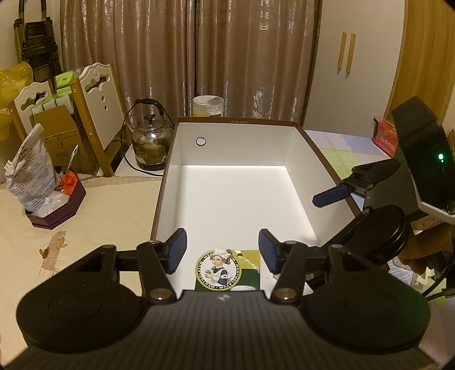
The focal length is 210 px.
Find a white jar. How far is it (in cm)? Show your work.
Location: (208, 107)
Endpoints: (192, 106), (224, 106)
Span in the image = 224 − 192 = 32 px
True span ≈ 8.3 cm
Depth = focal length × true span / span in the image = 210 × 8.3 / 32 = 54.5 cm
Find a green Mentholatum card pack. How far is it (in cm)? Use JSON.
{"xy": [220, 270], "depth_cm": 28.3}
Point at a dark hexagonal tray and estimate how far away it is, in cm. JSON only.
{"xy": [57, 208], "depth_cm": 60.9}
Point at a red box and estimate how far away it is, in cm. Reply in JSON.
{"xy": [387, 137], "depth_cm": 55.4}
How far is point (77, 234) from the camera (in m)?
0.606
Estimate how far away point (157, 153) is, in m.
0.956
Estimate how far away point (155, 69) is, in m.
1.252
